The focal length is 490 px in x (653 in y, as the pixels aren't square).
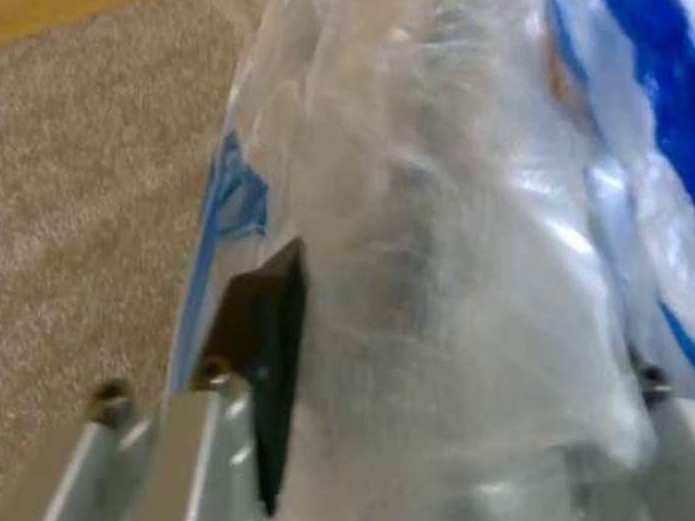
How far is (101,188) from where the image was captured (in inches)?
13.27

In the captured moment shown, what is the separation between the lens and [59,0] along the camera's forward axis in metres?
0.354

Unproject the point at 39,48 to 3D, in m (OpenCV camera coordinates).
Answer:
(-0.217, -0.112, 0.354)

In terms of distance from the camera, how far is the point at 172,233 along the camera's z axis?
1.130 feet

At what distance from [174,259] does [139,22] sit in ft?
0.509

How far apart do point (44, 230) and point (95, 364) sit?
0.243ft

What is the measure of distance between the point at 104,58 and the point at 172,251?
0.415ft

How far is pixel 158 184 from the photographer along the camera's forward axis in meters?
0.353

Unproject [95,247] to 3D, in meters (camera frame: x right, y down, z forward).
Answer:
(-0.163, -0.006, 0.323)

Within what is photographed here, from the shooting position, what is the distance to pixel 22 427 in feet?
0.907

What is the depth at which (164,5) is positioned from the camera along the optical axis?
407 mm

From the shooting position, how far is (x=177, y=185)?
1.173 feet

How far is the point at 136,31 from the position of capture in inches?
15.27

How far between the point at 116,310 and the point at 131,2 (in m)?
0.195

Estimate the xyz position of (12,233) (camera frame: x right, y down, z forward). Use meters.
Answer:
(-0.206, -0.012, 0.308)

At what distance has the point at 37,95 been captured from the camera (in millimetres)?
343
